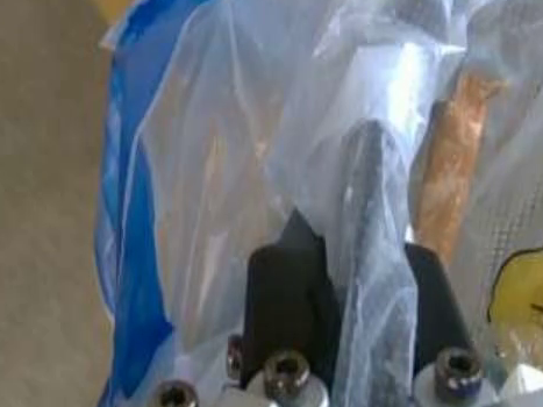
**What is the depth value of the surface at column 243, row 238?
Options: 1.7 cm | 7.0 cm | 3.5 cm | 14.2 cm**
14.2 cm

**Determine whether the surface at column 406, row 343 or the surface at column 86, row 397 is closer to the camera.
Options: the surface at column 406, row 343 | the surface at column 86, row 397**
the surface at column 406, row 343

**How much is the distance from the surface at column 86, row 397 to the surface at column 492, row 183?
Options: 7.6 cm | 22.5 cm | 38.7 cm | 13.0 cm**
38.7 cm

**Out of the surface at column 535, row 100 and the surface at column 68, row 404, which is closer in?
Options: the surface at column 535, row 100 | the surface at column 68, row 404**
the surface at column 535, row 100

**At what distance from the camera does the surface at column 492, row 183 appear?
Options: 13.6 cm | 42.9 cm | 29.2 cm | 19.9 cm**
19.9 cm

